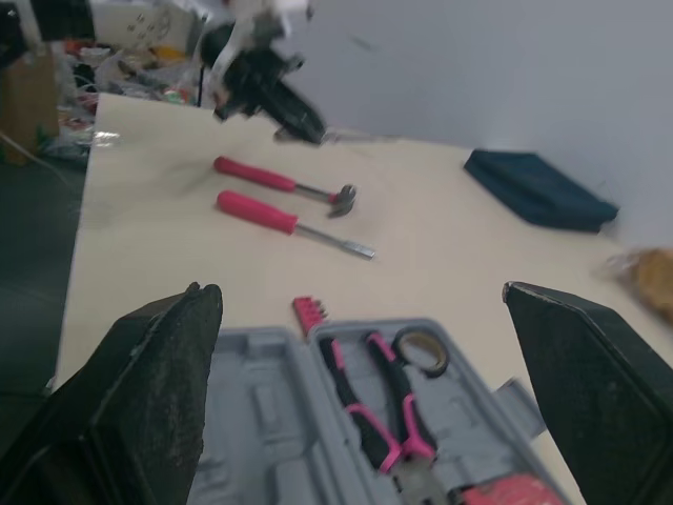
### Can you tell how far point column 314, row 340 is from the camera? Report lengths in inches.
11.8 inches

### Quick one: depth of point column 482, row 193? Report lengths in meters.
0.754 meters

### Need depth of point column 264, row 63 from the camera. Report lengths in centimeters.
37.4 centimeters

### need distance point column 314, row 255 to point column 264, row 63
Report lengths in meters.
0.186 meters

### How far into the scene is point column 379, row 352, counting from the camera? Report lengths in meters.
0.311 meters

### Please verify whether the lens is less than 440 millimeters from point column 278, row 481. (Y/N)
Y

